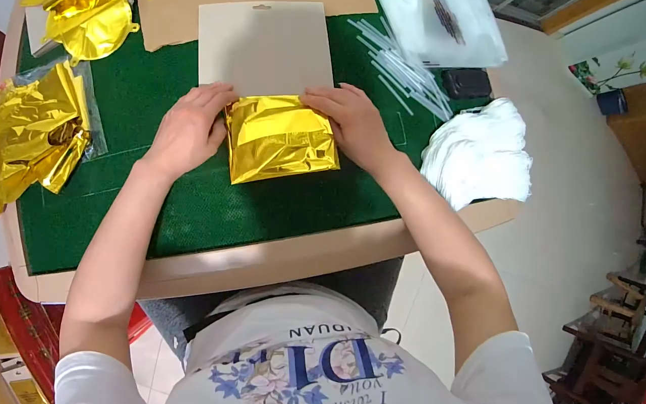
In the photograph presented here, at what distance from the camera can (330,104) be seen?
1.257 ft

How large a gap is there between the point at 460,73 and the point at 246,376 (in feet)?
1.795

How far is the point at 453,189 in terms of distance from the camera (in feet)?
1.391

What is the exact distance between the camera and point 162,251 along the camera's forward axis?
0.377 metres

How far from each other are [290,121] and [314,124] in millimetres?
30

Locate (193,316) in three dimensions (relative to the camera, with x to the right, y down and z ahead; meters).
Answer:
(-0.223, 0.203, 0.482)

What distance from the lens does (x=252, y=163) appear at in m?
0.365

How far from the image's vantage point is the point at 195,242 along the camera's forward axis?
388 mm

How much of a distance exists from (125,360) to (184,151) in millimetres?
247

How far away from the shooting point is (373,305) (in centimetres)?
56.3

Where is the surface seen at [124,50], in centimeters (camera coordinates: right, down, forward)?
(-28.6, -24.1, 35.7)

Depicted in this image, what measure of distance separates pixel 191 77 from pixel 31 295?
17.06 inches

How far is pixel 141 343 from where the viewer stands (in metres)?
1.214

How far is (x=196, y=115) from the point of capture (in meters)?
0.329

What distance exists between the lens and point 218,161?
0.387 m

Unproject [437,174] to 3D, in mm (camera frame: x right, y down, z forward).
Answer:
(172, -41, 440)

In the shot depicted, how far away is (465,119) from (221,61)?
15.37 inches

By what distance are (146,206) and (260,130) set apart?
0.541 feet
